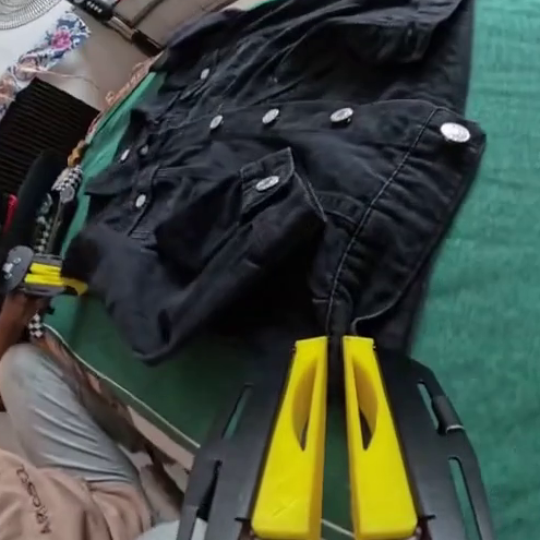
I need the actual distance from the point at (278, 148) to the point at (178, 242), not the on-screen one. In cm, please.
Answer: The direct distance between the point at (278, 148) and the point at (178, 242) works out to 11.3 cm.
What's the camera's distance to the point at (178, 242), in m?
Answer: The camera sees the point at (178, 242) at a depth of 0.262 m.
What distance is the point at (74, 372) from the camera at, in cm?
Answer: The z-distance from the camera to the point at (74, 372) is 49.1 cm.
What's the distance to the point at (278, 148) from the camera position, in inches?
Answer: The depth of the point at (278, 148) is 10.2 in.
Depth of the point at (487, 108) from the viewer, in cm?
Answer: The estimated depth of the point at (487, 108) from the camera is 16.5 cm.
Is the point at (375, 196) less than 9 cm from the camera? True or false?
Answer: False.
